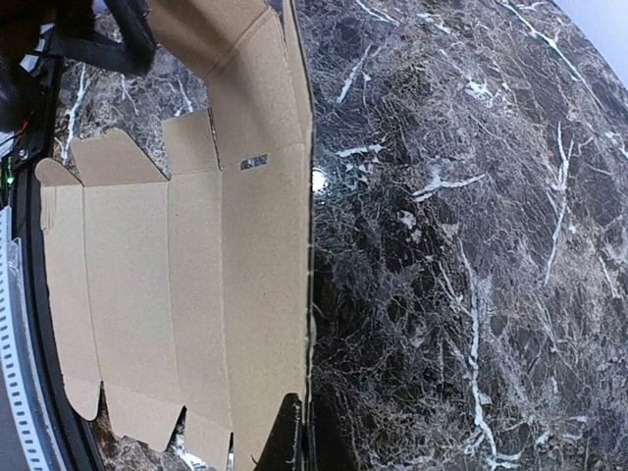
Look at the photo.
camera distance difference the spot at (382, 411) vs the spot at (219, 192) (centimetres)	3
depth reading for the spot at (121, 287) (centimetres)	22
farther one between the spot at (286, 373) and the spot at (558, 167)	spot at (558, 167)
